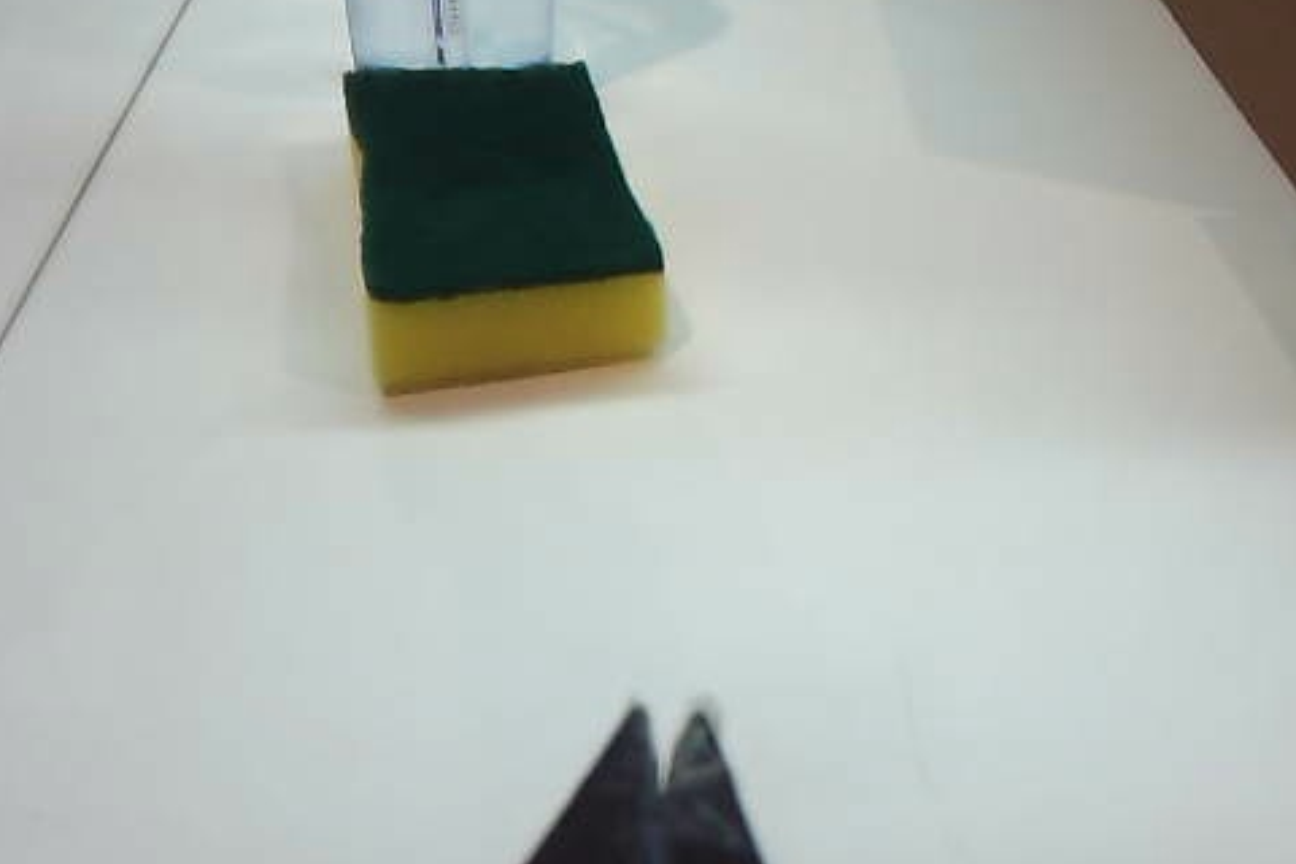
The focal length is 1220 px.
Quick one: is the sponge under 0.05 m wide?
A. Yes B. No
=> B
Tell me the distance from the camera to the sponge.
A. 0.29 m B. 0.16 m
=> A
